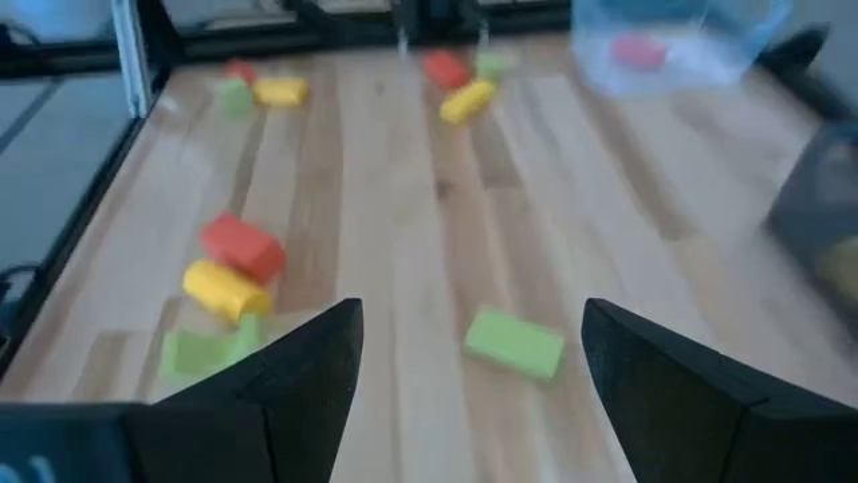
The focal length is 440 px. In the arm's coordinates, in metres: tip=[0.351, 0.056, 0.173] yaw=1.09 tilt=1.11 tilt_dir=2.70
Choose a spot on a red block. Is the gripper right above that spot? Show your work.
Red block: at (236, 243)
Spot straight below the gripper: below the picture
Gap right in the picture ≈ -0.178 m
Gap up in the picture ≈ 0.166 m
Picture right, in the arm's axes = (cos(yaw), sin(yaw)) = (cos(1.09), sin(1.09)) = (0.462, 0.887)
Picture up, in the arm's axes = (-sin(yaw), cos(yaw)) = (-0.887, 0.462)
Move = gap right × picture right + gap up × picture up = -0.178 × (0.462, 0.887) + 0.166 × (-0.887, 0.462) = (-0.229, -0.081) m
New position = tip + move = (0.351, 0.056) + (-0.229, -0.081) = (0.122, -0.025) m
Length of the move = √((-0.229)² + (-0.081)²) = 0.243 m
Lined up (within 0.02 m)? 0.243 ≥ 0.02, so no
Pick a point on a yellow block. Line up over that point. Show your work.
Yellow block: at (231, 295)
Spot straight below the gripper: below the picture
Gap right in the picture ≈ -0.170 m
Gap up in the picture ≈ 0.120 m
Picture right, in the arm's axes = (cos(yaw), sin(yaw)) = (cos(1.09), sin(1.09)) = (0.462, 0.887)
Picture up, in the arm's axes = (-sin(yaw), cos(yaw)) = (-0.887, 0.462)
Move = gap right × picture right + gap up × picture up = -0.170 × (0.462, 0.887) + 0.120 × (-0.887, 0.462) = (-0.185, -0.095) m
New position = tip + move = (0.351, 0.056) + (-0.185, -0.095) = (0.166, -0.039) m
Length of the move = √((-0.185)² + (-0.095)²) = 0.208 m
Already lined up (within 0.02 m)? 0.208 ≥ 0.02, so no
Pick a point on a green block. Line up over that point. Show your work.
Green block: at (507, 340)
Spot straight below the gripper: below the picture
Gap right in the picture ≈ 0.023 m
Gap up in the picture ≈ 0.090 m
Picture right, in the arm's axes = (cos(yaw), sin(yaw)) = (cos(1.09), sin(1.09)) = (0.462, 0.887)
Picture up, in the arm's axes = (-sin(yaw), cos(yaw)) = (-0.887, 0.462)
Move = gap right × picture right + gap up × picture up = 0.023 × (0.462, 0.887) + 0.090 × (-0.887, 0.462) = (-0.069, 0.062) m
New position = tip + move = (0.351, 0.056) + (-0.069, 0.062) = (0.282, 0.118) m
Length of the move = √((-0.069)² + 0.062²) = 0.093 m
Already lined up (within 0.02 m)? 0.093 ≥ 0.02, so no
